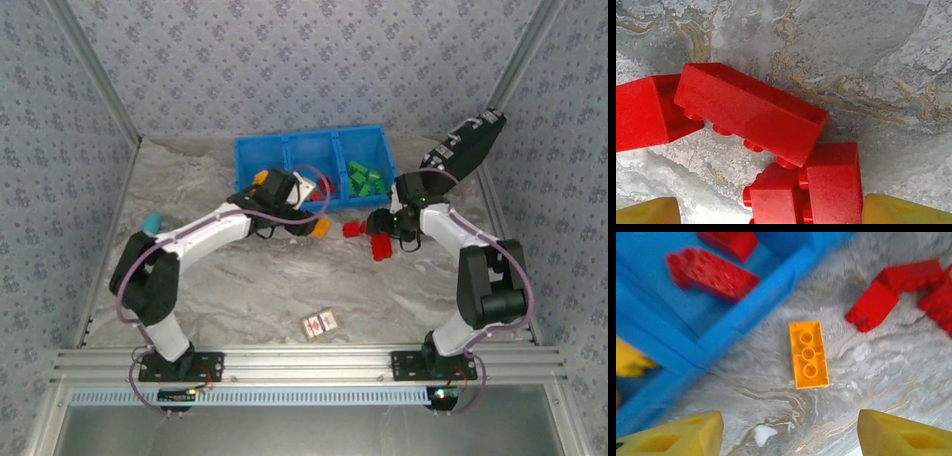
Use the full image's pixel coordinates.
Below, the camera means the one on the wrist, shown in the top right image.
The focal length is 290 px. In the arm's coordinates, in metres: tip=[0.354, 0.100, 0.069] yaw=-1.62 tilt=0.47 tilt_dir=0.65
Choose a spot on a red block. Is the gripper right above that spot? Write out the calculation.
Red block: at (644, 112)
Spot straight below the gripper: (789, 183)
Gap right in the picture ≈ -0.068 m
Gap up in the picture ≈ 0.028 m
Picture right, in the arm's axes = (cos(yaw), sin(yaw)) = (cos(-1.62), sin(-1.62)) = (-0.049, -0.999)
Picture up, in the arm's axes = (-sin(yaw), cos(yaw)) = (0.999, -0.049)
Move = gap right × picture right + gap up × picture up = -0.068 × (-0.049, -0.999) + 0.028 × (0.999, -0.049) = (0.031, 0.067) m
Goal = tip + move = (0.354, 0.100) + (0.031, 0.067) = (0.385, 0.167) m
Length of the move = √(0.031² + 0.067²) = 0.074 m
Lined up (within 0.02 m)? 0.074 ≥ 0.02, so no
